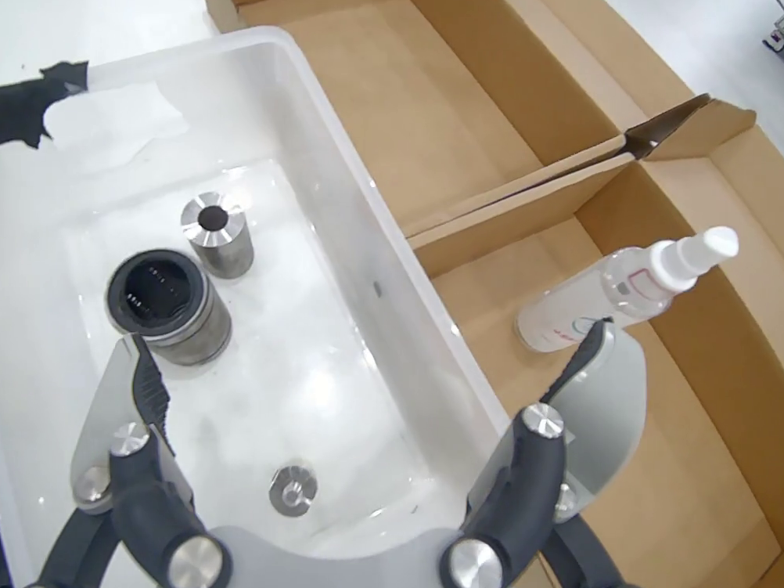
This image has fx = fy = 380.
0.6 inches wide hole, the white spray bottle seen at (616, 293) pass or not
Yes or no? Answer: no
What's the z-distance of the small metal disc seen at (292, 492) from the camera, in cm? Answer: 18 centimetres
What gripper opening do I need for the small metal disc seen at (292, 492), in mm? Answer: 22 millimetres
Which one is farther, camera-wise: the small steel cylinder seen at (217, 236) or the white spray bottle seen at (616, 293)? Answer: the small steel cylinder
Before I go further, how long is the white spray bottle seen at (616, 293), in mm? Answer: 135 millimetres
